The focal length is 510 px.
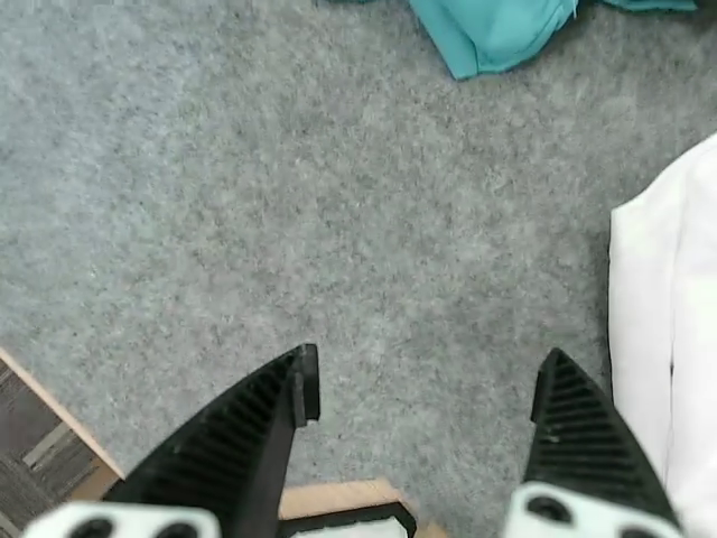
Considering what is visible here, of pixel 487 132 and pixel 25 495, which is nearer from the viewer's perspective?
pixel 487 132

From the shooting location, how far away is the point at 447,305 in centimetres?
22.4

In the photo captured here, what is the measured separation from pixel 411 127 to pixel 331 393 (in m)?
0.123

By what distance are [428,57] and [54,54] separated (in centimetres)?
15.4

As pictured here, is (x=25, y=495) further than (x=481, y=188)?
Yes

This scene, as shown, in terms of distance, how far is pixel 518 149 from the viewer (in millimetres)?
212

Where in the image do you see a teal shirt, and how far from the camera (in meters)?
(493, 27), 0.184 meters

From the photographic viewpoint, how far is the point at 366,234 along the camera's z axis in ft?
0.723

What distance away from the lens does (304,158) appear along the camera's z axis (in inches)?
8.50

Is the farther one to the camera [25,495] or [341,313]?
[25,495]

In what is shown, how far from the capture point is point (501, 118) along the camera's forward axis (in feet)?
0.690

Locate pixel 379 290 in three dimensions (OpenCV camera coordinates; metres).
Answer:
(0.015, 0.012, 0.224)

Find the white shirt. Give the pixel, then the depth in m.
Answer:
(672, 325), 0.197 m

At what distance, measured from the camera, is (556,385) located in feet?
0.353

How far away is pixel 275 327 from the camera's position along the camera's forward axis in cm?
22.9

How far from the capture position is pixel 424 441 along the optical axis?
236mm

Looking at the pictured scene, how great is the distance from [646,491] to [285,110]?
0.182 m

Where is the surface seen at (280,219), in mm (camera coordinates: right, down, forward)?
(-28, -20, 221)

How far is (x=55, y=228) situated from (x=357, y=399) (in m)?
0.154
